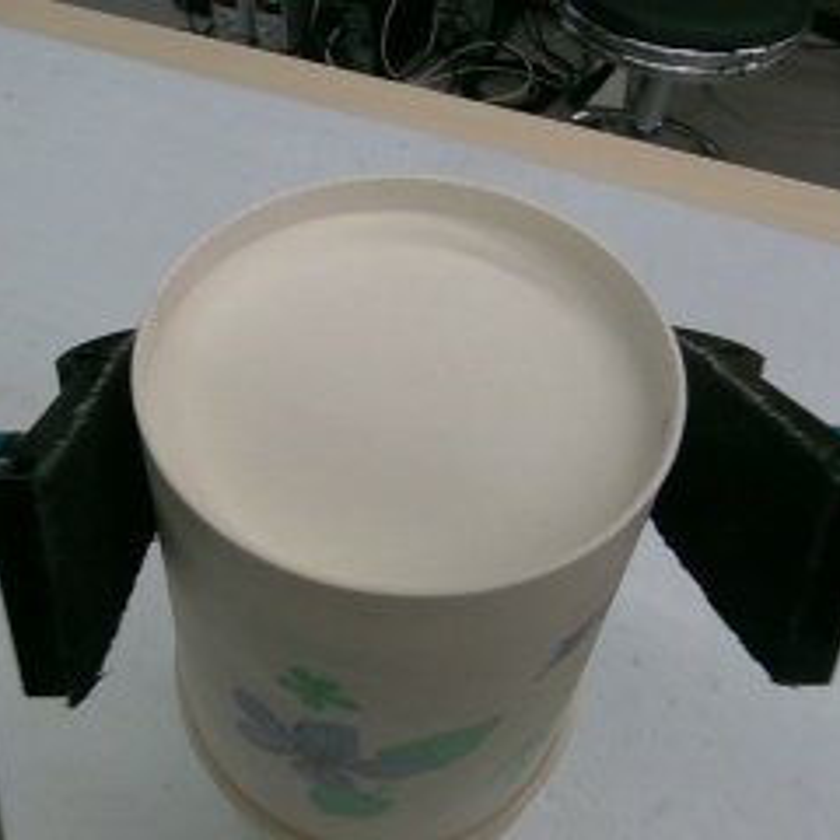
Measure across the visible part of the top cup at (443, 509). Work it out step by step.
True span ≈ 5.2 cm
Opposite edges: (155, 509), (649, 509)
Span in the image = 649 − 155 = 494 px
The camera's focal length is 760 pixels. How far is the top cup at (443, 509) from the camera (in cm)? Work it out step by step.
Distance from the camera = focal length × true span / span in the image = 760 × 5.2 / 494 = 8.0 cm
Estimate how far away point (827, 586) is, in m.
0.079
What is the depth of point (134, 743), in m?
0.229
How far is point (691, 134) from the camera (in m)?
1.541
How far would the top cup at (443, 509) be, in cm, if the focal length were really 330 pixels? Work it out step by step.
Distance from the camera = focal length × true span / span in the image = 330 × 5.2 / 494 = 3.5 cm
